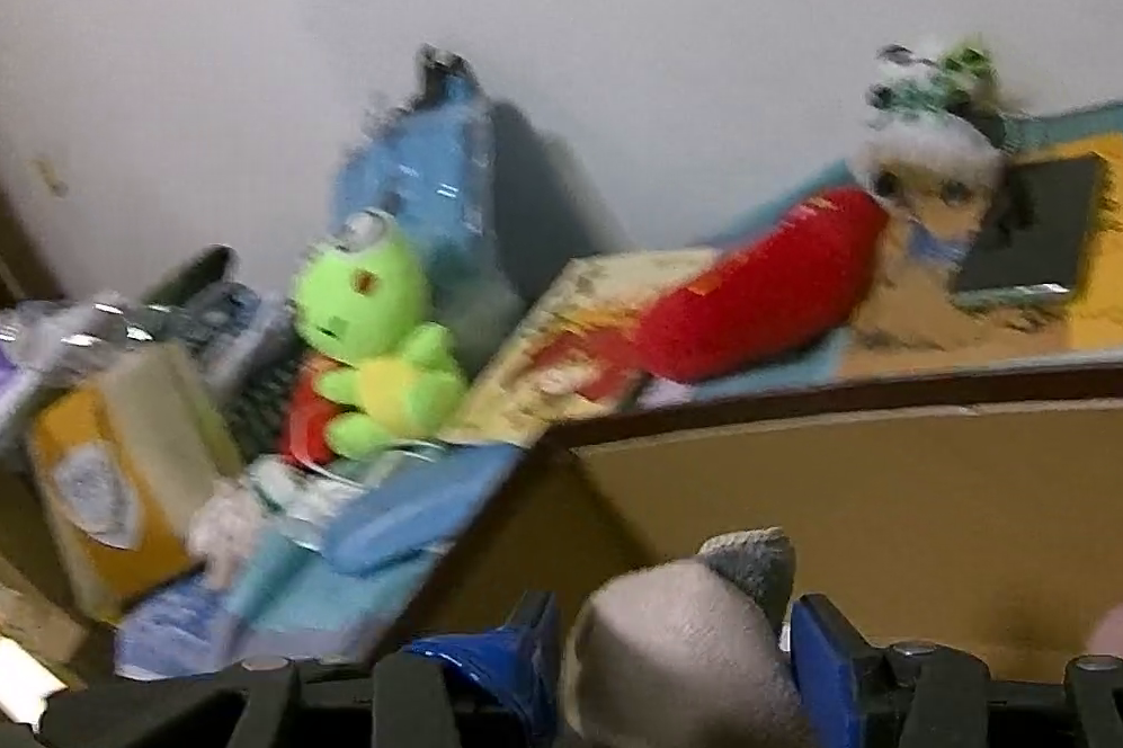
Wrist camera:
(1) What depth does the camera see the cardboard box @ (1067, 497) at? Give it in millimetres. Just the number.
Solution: 224
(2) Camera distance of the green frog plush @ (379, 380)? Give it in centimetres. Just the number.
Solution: 60.4
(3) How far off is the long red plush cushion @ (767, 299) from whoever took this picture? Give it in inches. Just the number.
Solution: 18.8
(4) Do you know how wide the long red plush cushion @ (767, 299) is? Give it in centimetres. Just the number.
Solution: 6.9
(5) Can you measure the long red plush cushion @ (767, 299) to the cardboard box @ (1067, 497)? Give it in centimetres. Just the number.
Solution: 27.5
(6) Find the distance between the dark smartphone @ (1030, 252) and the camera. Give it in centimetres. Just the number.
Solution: 42.9
